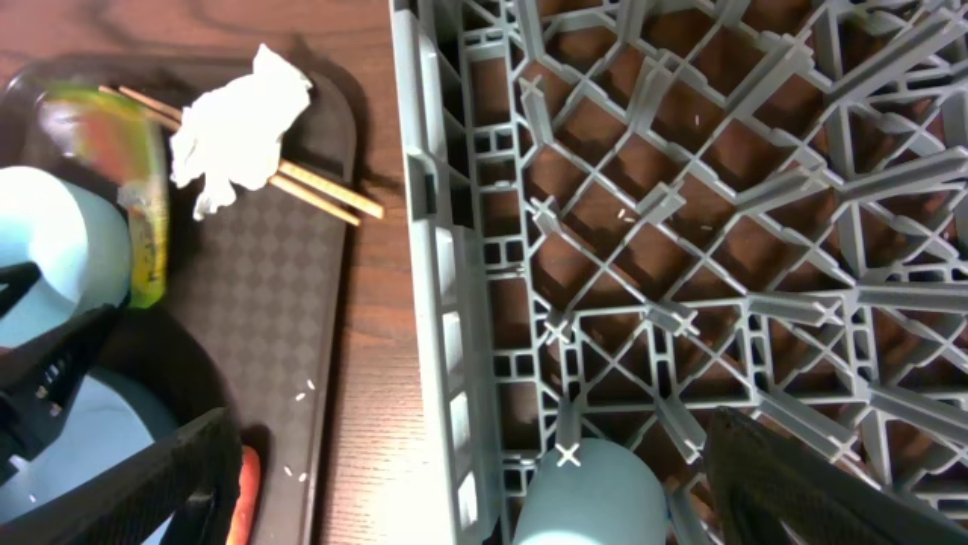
How far is the light-blue cup located at (596, 501) in front of your fingers, counting only the direction they point? A rough figure will do.
Answer: 8 cm
How far ahead of your fingertips is the brown serving tray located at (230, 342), counting only the way the gripper faces? A rough figure will do.
Answer: 22 cm
Shift needed to aim at the tissue, excluding any forward motion? A rough figure will do.
Answer: Left 17 cm, then up 2 cm
Do we move right or left to line up with the light-blue cup located at (596, 501)?
Answer: Right
Where does the light-blue cup located at (596, 501) lie vertically with respect to the gripper's line of approach, according to the wrist camera? A rough figure will do.
Answer: Down 11 cm
How far is it, along the gripper's heading, from the fingertips to the tissue? A rough figure will do.
Answer: 25 cm
How far left or right of the fingertips is the brown serving tray? A rough figure will do.
Answer: Left 18 cm
